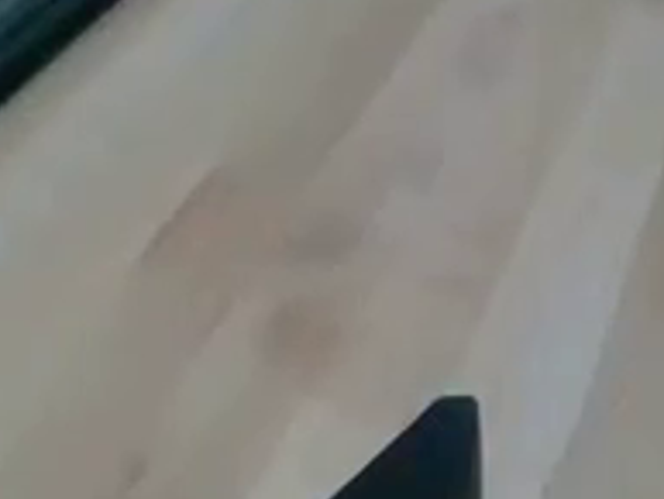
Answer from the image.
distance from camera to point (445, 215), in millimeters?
Around 469 mm.
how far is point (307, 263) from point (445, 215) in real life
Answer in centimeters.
That's roughly 6.3 cm.
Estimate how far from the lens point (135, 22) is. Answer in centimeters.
It's 59.3 cm away.
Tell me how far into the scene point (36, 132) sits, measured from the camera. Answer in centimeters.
Estimated at 52.7 cm.
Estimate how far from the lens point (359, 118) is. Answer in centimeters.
I'd say 52.2 cm.
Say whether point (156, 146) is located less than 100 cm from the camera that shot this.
Yes
